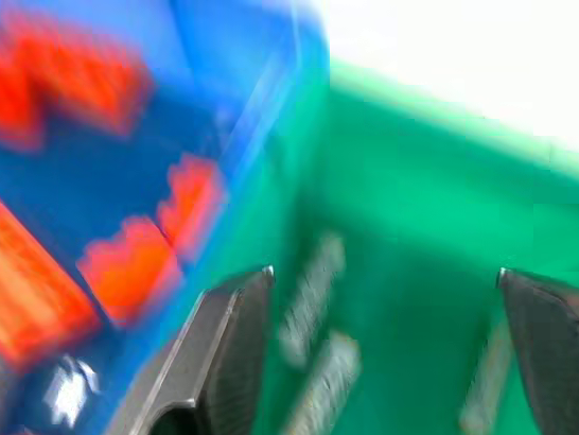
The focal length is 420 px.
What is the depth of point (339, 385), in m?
0.174
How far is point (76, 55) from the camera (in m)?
0.185
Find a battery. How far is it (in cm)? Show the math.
Location: (335, 371)
Opposite edges: (300, 399), (338, 416)
Size in pixels = √((338 − 300)² + (416 − 399)²) = 42 px
Physical size ≈ 1.7 cm
Depth = focal length × physical size / size in pixels = 420 × 1.7 / 42 = 17.0 cm
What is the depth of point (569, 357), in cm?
7.0
